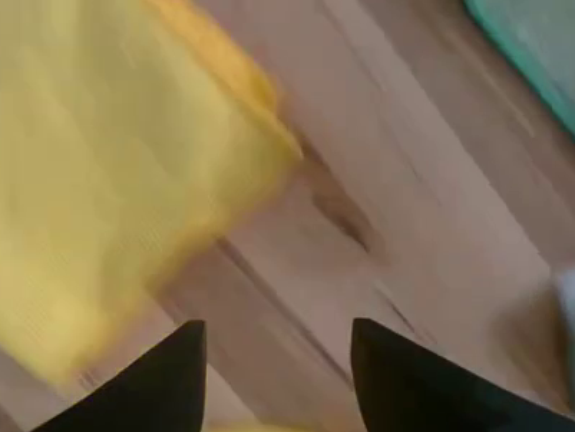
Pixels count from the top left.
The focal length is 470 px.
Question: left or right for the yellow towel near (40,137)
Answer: Left

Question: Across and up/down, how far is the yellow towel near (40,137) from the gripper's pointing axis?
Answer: Left by 0.088 metres, up by 0.038 metres

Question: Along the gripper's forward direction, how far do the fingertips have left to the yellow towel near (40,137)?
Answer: About 0.089 metres

